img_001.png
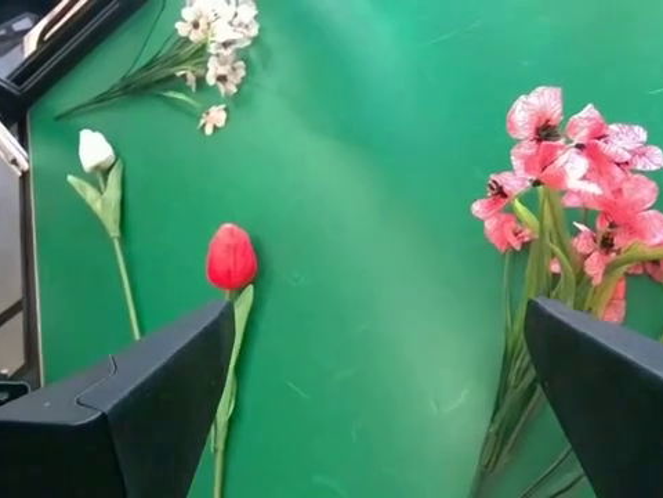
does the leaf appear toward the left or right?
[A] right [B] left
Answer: [B]
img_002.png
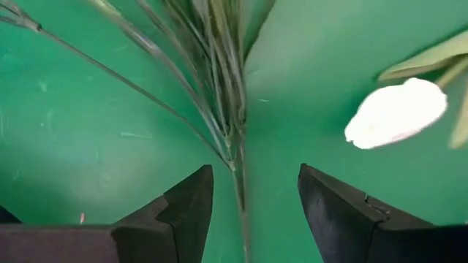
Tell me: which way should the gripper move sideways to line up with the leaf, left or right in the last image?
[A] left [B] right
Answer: [B]
